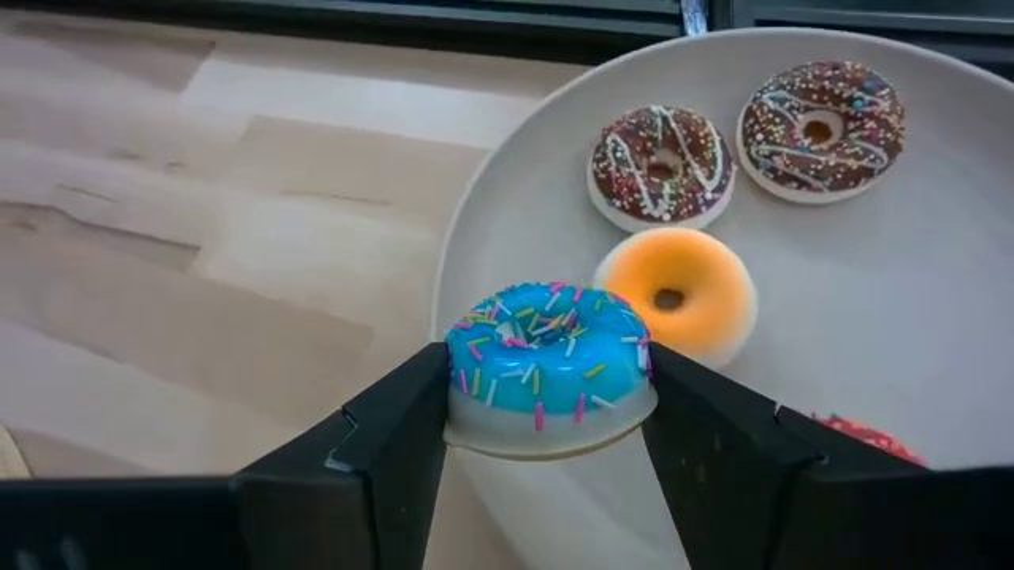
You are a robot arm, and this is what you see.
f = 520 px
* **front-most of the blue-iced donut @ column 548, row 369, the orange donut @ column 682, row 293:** The blue-iced donut.
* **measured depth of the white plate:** 146 millimeters.
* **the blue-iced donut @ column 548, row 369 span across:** 35 millimeters.
